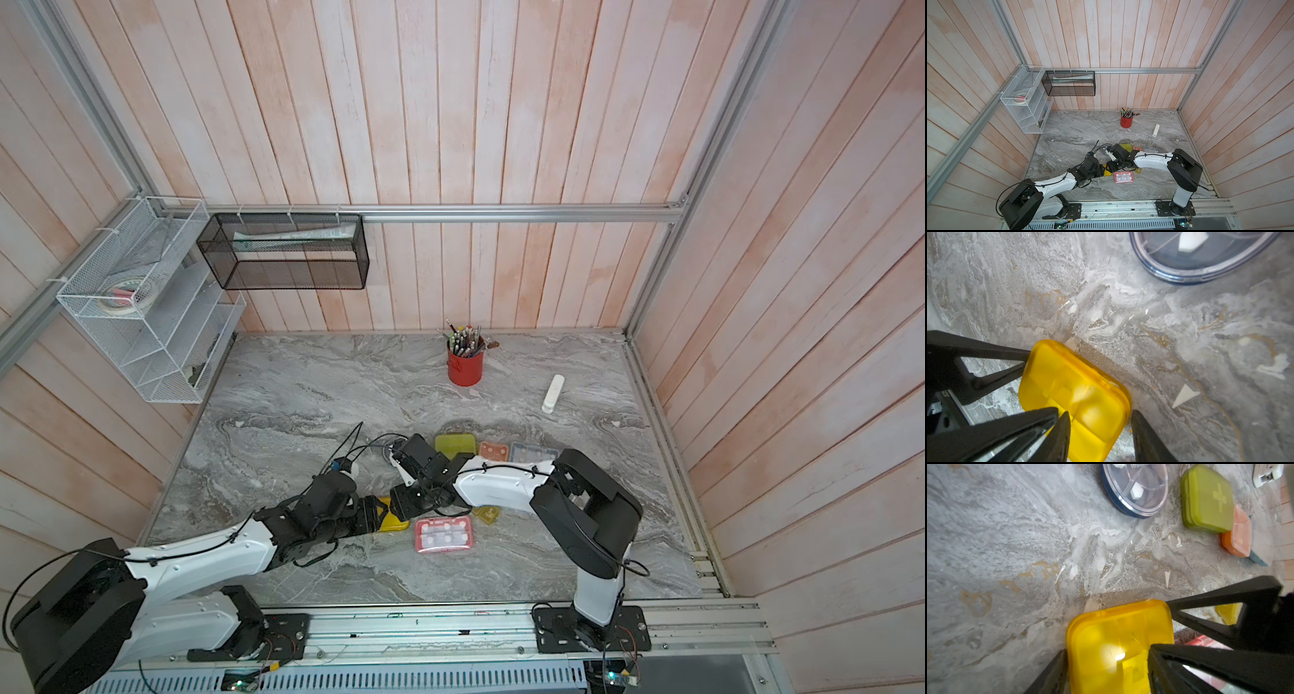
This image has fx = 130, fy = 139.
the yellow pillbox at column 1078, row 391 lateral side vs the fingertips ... Left
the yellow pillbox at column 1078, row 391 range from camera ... 10 centimeters
